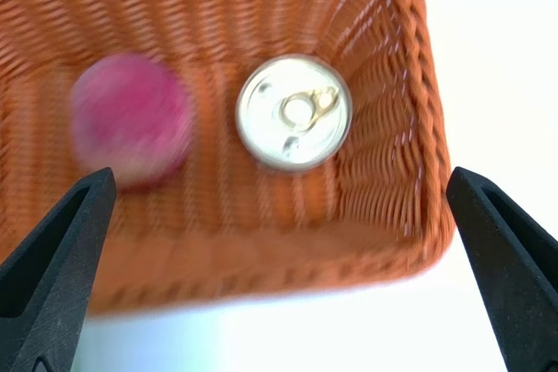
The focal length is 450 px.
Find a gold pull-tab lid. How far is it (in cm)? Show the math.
Pixel: (306, 105)
Edge pixels: (285, 123), (329, 86)
Apparent span = sqrt((329 - 285)^2 + (123 - 86)^2) = 57 px
True span ≈ 3.8 cm
Distance from the camera = focal length * true span / apparent span = 450 * 3.8 / 57 = 30.0 cm
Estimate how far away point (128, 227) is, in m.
0.295
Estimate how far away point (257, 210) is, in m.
0.297
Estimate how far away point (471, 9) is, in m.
0.334
